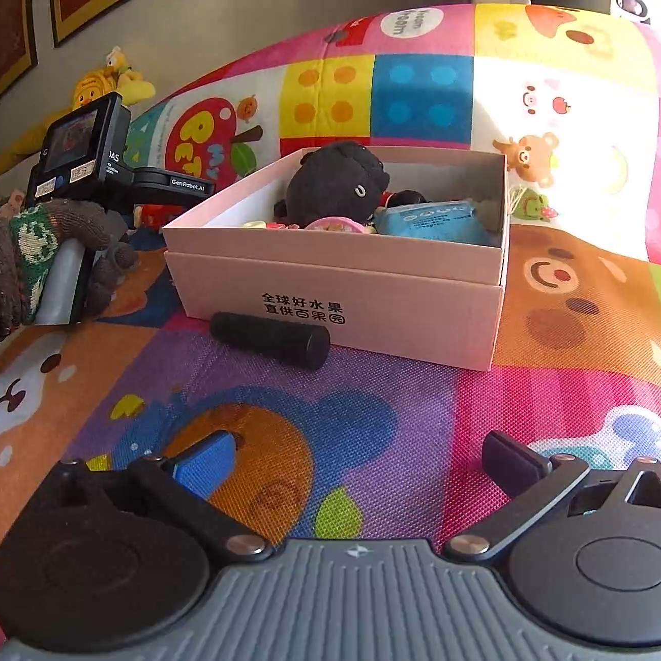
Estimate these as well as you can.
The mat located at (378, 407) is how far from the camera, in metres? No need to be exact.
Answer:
0.18 m.
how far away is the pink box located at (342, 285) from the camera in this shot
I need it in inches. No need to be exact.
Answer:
7 in.
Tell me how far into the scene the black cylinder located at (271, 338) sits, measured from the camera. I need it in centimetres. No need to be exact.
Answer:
20 cm.
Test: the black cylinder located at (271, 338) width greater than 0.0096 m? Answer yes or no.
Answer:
Yes.
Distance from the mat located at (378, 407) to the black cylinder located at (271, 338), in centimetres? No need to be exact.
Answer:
7 cm.
